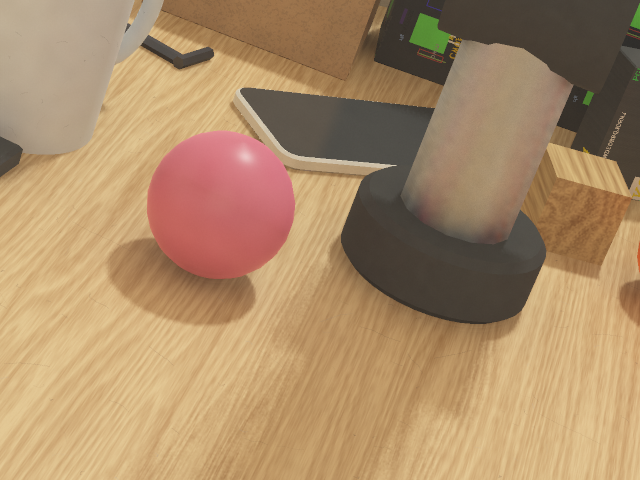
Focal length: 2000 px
Prompt: Find the depth of the ball at <220, 204>.
Response: 0.868 meters

Prompt: Find the depth of the block at <577, 203>.
Response: 1.042 meters

Prompt: Could a parallel gripper set to 0.1 meters close around the ball at <220, 204>? Return a boolean.
Response: true

